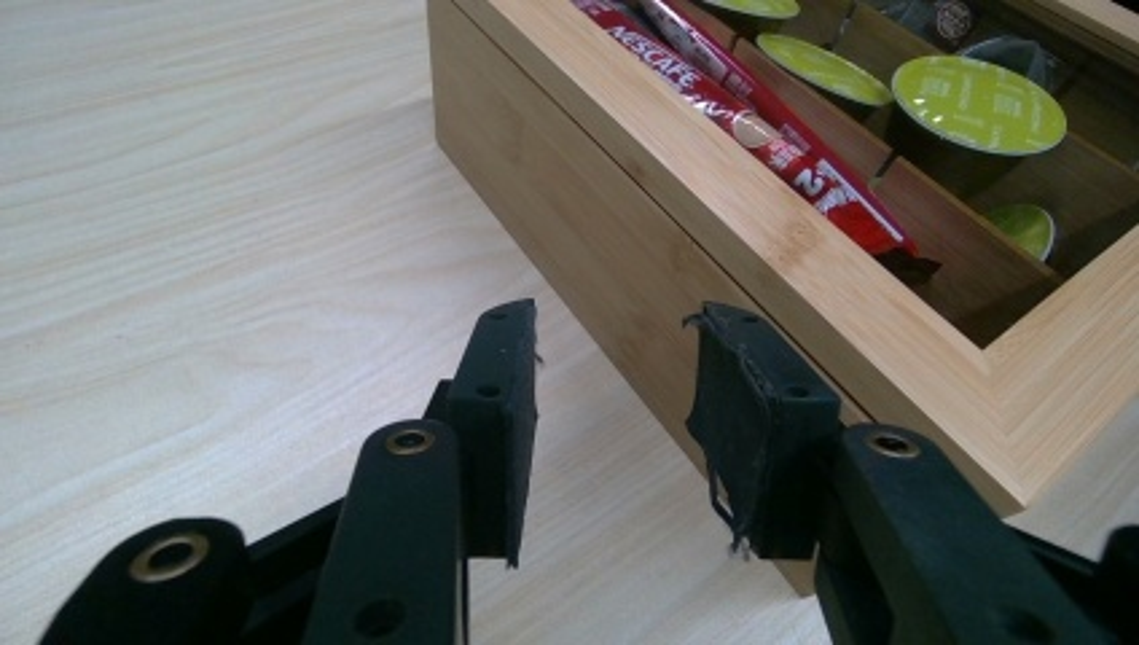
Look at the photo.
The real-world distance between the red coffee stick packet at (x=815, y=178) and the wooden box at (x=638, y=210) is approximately 4.7cm.
